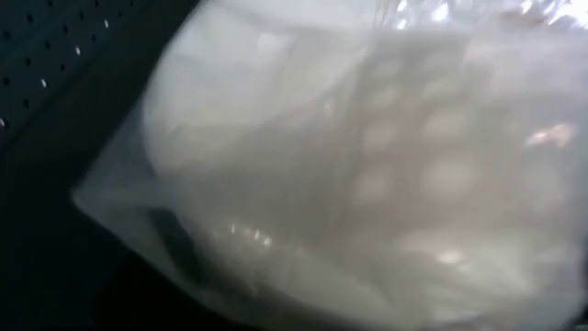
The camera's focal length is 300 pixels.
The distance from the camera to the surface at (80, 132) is 26.4 centimetres.
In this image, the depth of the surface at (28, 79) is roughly 26.4 centimetres.
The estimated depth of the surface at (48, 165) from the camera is 24.5 centimetres.
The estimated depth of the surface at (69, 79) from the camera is 28.9 centimetres.
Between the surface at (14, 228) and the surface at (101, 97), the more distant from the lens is the surface at (101, 97).
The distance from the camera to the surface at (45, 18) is 27.1 centimetres.
